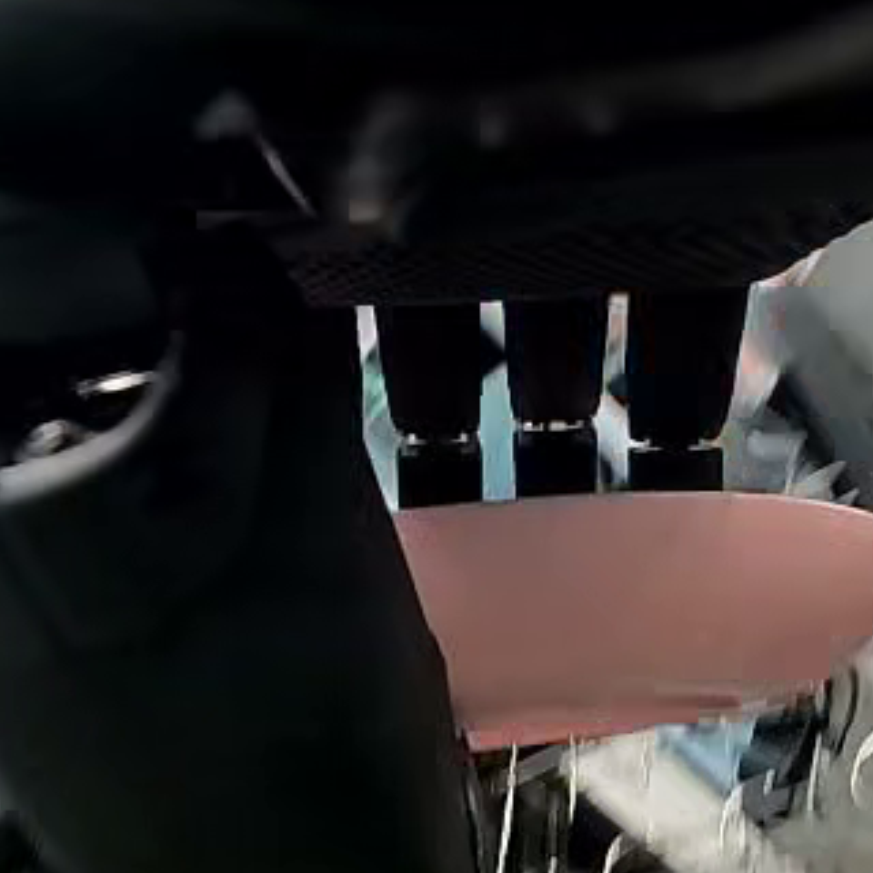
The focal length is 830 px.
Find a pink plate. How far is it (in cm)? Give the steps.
Pixel: (593, 615)
Opposite edges: (645, 496), (670, 721)
Apparent span = √((670 − 645)² + (721 − 496)²) = 226 px
True span ≈ 2.9 cm
Distance = focal length × true span / apparent span = 830 × 2.9 / 226 = 10.7 cm
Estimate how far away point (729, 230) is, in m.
0.07
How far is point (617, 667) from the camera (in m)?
0.10
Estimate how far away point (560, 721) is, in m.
0.10
